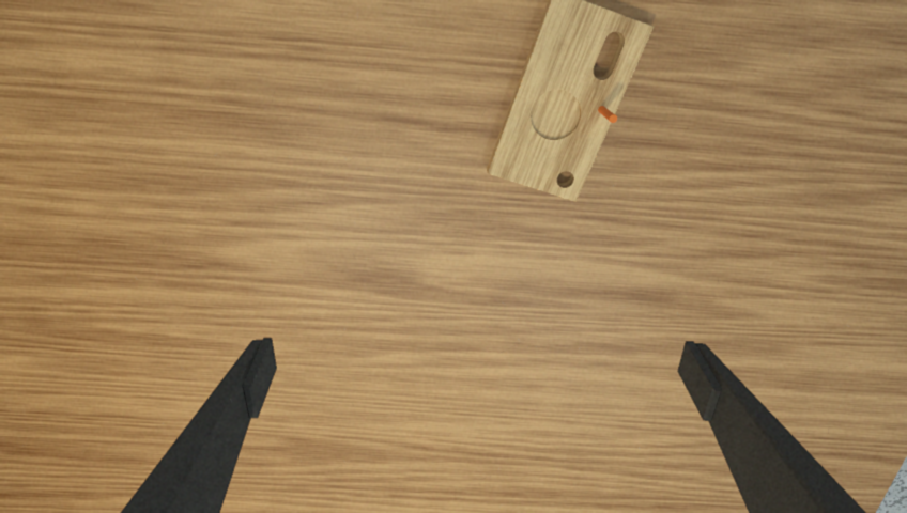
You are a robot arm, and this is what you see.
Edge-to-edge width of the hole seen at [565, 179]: 1.3 cm
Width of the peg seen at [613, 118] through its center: 0.6 cm
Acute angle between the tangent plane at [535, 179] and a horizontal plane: 0°
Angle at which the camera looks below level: 65°
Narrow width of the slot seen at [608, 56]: 1.4 cm
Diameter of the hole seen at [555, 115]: 3.7 cm
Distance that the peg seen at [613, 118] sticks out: 3.2 cm
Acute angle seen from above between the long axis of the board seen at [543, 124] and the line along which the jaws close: 73°
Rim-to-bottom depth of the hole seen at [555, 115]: 0.3 cm
